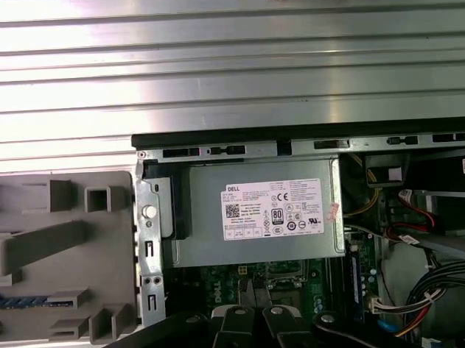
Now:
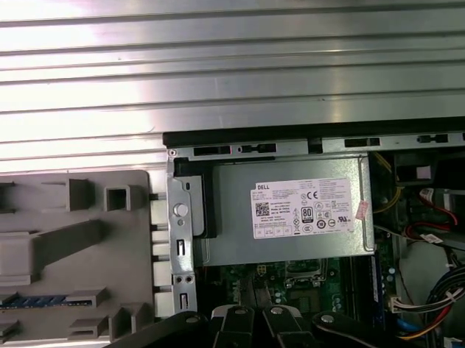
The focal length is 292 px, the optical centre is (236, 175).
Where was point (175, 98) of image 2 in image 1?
[158, 99]
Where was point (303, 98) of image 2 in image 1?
[286, 99]
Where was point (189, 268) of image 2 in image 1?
[158, 270]
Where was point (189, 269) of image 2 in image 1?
[158, 271]
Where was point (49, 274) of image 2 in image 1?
[31, 275]
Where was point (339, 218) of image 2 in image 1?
[309, 219]
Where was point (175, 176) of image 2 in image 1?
[143, 178]
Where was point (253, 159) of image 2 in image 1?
[223, 161]
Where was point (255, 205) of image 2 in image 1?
[225, 207]
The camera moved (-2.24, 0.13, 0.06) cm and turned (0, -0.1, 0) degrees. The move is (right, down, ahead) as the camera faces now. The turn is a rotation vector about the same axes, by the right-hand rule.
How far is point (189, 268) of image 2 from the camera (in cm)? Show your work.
Same point in image 1: (158, 270)
Lens distortion: small
Corrected for the turn = (158, 270) rotated by (0, 0.1, 0) degrees = (159, 270)
Parallax in x = 159 - 189 = -30 px
Pixels from centre = 159 - 236 = -77 px
Depth = (focal length * move right - pixels from centre * move ahead) / parallax = (292 * (-2.24) - (-77) * 0.06) / (-30) = (-654.08 - (-4.62)) / (-30) = -649.46 / (-30) = 21.6 cm
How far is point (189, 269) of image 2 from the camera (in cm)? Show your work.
Same point in image 1: (158, 271)
Lens distortion: small
Corrected for the turn = (158, 271) rotated by (0, 0.1, 0) degrees = (159, 271)
Parallax in x = 159 - 189 = -30 px
Pixels from centre = 159 - 236 = -77 px
Depth = (focal length * move right - pixels from centre * move ahead) / parallax = (292 * (-2.24) - (-77) * 0.06) / (-30) = (-654.08 - (-4.62)) / (-30) = -649.46 / (-30) = 21.6 cm
